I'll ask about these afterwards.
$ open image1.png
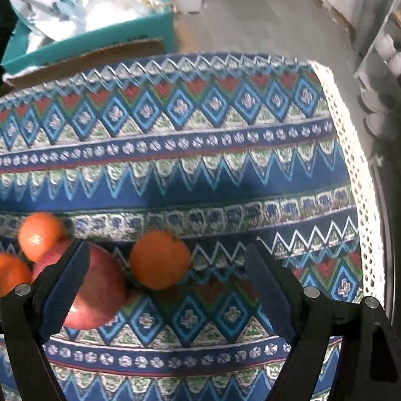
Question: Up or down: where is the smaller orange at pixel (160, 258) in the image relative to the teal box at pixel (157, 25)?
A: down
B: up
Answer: A

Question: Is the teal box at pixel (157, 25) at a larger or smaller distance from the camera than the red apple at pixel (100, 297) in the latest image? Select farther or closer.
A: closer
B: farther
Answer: B

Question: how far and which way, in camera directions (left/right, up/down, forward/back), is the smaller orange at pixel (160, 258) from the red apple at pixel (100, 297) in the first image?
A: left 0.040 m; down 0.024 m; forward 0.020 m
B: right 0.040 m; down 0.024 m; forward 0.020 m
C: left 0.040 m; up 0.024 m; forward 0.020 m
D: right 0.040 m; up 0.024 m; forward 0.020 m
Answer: D

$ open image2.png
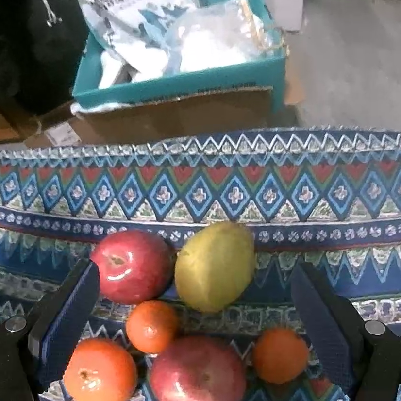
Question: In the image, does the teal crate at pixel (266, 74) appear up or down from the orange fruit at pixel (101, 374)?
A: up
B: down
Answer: A

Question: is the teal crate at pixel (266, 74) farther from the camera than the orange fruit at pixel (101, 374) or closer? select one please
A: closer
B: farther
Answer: B

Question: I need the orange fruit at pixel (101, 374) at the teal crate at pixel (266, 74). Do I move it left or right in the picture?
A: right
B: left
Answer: A

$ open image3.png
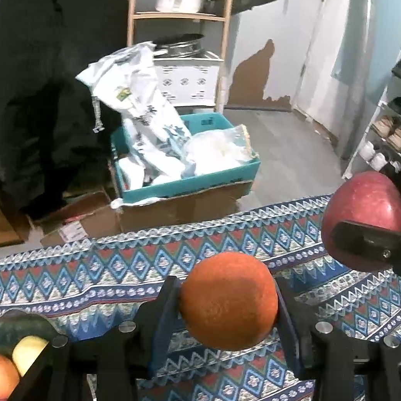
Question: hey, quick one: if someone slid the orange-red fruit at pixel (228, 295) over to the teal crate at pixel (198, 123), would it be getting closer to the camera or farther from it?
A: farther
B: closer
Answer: A

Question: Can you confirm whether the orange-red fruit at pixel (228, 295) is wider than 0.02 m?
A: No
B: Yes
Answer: B

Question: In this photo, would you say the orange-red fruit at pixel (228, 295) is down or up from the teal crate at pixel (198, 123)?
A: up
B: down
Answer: B

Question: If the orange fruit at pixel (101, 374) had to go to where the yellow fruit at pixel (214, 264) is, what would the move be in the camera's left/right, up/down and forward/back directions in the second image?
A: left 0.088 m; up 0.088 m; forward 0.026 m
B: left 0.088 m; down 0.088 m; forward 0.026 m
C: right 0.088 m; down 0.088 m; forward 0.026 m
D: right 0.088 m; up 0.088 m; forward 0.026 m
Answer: D

